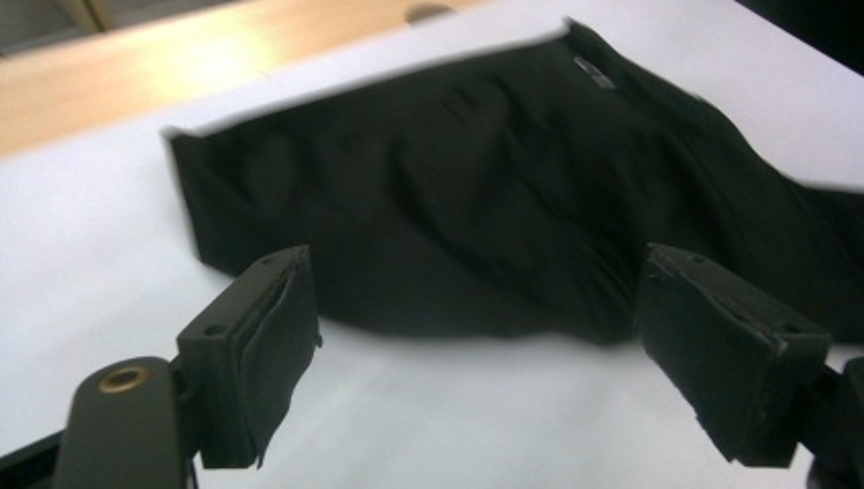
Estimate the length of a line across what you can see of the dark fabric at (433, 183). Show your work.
Physical size ~ 32.9 cm
Endpoints: (182, 186), (794, 181)
Size in the image = sqrt((794 - 182)**2 + (186 - 181)**2) = 612 px
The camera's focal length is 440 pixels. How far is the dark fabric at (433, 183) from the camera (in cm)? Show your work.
Distance = focal length * physical size / size in the image = 440 * 32.9 / 612 = 23.7 cm
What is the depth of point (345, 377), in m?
0.17
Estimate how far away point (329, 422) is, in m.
0.16
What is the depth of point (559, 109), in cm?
26.4
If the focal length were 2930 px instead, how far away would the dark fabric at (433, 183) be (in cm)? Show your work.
Distance = focal length * physical size / size in the image = 2930 * 32.9 / 612 = 157.5 cm
